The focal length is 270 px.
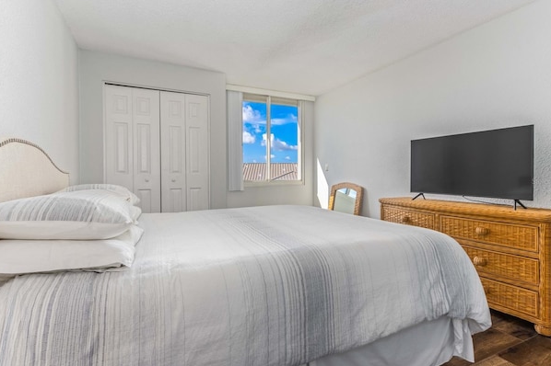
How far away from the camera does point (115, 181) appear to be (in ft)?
11.0

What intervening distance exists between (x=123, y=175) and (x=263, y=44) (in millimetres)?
2327

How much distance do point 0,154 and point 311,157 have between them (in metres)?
4.44

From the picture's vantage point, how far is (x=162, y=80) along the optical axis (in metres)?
3.51

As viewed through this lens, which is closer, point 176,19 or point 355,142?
point 176,19

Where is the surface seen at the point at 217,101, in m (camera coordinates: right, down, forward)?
(-0.83, -1.17, 3.90)

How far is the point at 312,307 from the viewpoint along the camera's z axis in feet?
3.40

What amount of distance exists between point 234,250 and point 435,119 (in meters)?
2.89

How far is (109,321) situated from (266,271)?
1.67ft

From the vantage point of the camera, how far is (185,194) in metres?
3.75

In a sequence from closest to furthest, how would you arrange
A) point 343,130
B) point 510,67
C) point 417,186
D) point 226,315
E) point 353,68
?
point 226,315
point 510,67
point 417,186
point 353,68
point 343,130

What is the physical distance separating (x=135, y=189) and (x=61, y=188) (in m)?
1.31

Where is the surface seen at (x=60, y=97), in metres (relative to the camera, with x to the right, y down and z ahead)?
(-1.91, -0.76, 2.39)

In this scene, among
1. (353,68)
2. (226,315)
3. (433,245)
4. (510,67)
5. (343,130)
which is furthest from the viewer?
(343,130)

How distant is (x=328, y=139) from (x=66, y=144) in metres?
3.68

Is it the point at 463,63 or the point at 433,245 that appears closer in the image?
the point at 433,245

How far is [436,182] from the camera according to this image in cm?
281

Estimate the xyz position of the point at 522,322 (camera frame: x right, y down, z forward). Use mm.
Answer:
(1827, 1031, 2071)

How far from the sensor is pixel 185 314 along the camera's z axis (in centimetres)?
84

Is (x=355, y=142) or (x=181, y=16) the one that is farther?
(x=355, y=142)

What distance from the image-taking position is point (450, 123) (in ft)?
9.55

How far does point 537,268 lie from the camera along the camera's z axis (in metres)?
1.91

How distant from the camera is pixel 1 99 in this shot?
131 centimetres
